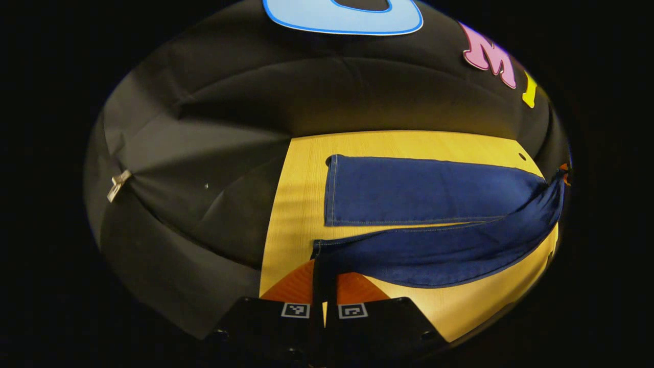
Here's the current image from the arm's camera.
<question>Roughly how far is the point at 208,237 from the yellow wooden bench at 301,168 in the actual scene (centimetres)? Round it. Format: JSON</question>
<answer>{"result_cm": 38}</answer>
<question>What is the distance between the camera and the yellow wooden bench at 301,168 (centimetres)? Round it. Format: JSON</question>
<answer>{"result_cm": 39}</answer>
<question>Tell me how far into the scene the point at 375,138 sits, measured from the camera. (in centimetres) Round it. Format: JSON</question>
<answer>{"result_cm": 43}</answer>
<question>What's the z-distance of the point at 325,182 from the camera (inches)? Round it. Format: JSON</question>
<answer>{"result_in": 14}</answer>
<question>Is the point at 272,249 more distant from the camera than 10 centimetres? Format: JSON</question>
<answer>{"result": true}</answer>
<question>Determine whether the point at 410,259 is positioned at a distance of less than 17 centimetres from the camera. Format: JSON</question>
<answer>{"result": false}</answer>
